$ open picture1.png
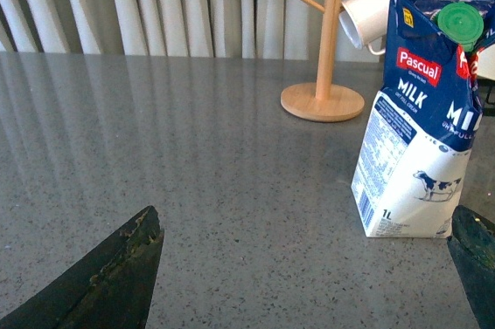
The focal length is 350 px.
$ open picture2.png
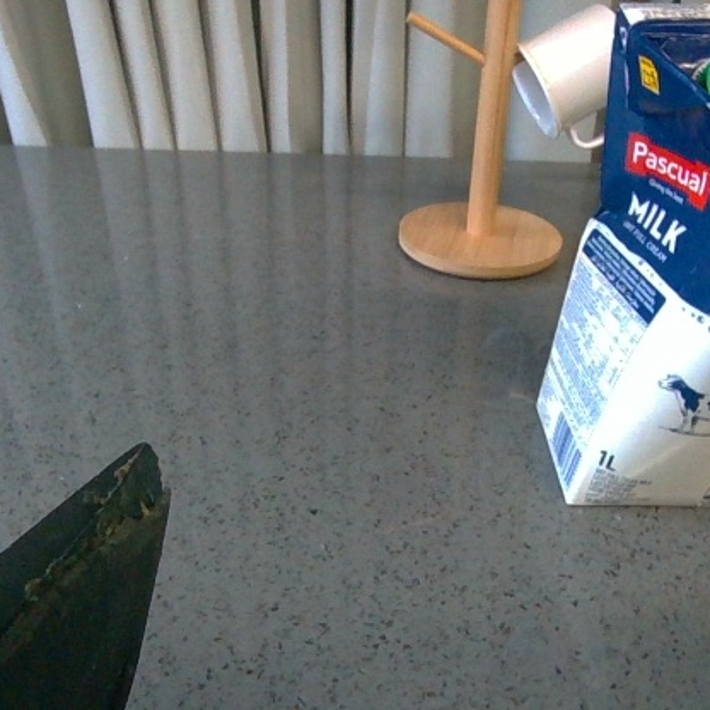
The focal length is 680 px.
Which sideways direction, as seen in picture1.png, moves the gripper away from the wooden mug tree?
left
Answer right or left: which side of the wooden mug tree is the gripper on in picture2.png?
left
